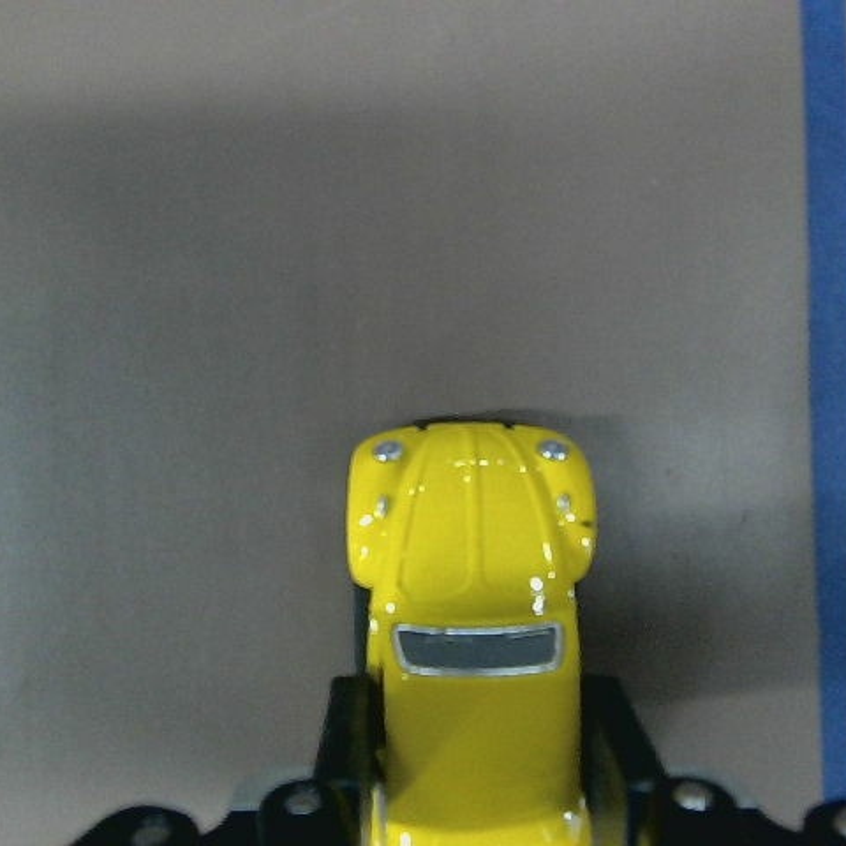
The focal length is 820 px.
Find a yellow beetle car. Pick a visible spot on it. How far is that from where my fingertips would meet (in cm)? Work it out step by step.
Where the fingertips would meet: at (483, 719), depth ≈ 16.0 cm
Yellow beetle car: at (473, 515), depth ≈ 14.4 cm
Forward = object depth - fingertip depth = 14.4 - 16.0 = -1.6 cm
Right of the fingertips ≈ -0.3 cm
Down from the fingertips ≈ -4.2 cm
Straight-line distance = √(forward² + right² + down²) = √((-1.6)² + (-0.3)² + (-4.2)²) = 4.5 cm
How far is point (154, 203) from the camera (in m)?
0.171
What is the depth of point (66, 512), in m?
0.174
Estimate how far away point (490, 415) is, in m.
0.174
